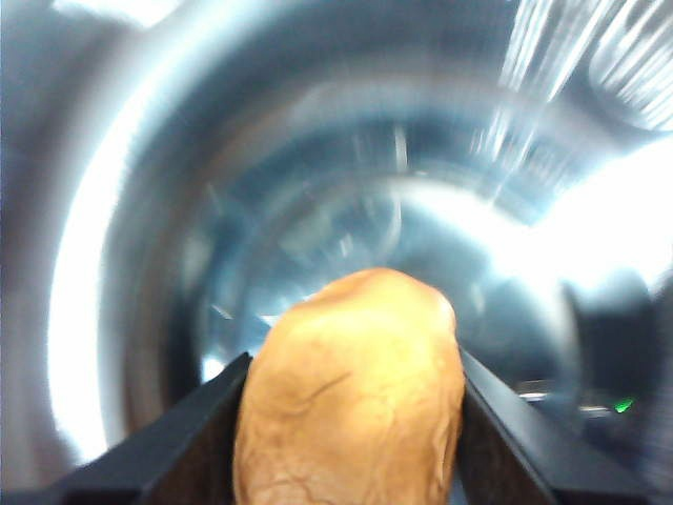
**Question:** How far does the orange-brown potato located at (352, 389) lie from the point of view of this shot? Give it in cm. Just the number.
**Answer:** 8.3

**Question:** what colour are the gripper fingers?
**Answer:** black or dark grey

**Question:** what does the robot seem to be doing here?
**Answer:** gripping a lumpy item over a shiny metal surface

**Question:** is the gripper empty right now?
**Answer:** No, it's holding a lumpy item.

